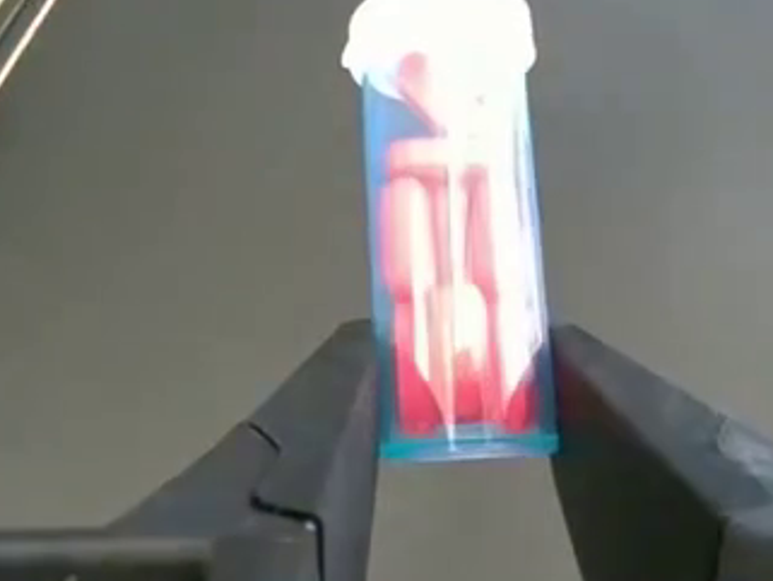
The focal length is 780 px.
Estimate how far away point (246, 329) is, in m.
0.328
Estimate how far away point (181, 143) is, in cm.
35.9
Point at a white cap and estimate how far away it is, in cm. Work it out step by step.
Position in the image: (439, 15)
Edge pixels: (350, 30), (531, 19)
Size in pixels = √((531 − 350)² + (30 − 19)²) = 181 px
Real size ≈ 2.7 cm
Distance = focal length × real size ÷ size in pixels = 780 × 2.7 ÷ 181 = 11.6 cm
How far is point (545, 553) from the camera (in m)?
0.298
